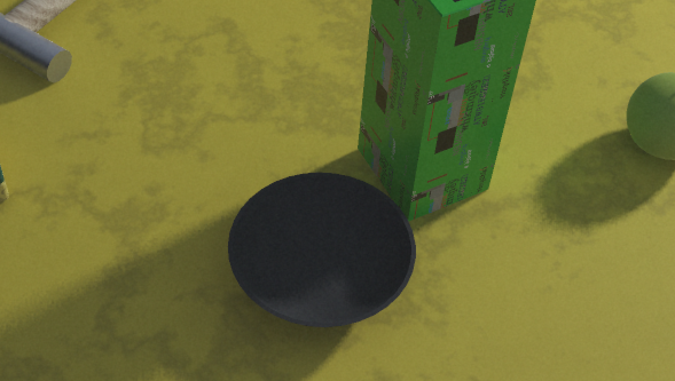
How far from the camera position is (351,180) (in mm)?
752

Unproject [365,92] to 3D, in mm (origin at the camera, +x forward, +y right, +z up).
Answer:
(754, 19, 67)

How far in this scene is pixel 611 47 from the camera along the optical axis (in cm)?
88.2

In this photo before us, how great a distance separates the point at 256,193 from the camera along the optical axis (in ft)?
2.430

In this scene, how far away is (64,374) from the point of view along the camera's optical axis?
0.682m

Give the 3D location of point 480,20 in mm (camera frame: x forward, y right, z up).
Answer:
(633, 82, 98)

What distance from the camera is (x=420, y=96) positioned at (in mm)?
676

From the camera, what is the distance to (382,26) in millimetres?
691

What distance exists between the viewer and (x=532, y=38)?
88.5 centimetres

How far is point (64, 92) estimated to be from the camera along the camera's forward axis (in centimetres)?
82.5

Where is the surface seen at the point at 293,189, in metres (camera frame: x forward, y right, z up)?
(0.753, -0.030, 0.001)

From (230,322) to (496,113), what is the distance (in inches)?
8.56

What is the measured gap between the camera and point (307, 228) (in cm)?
75.4
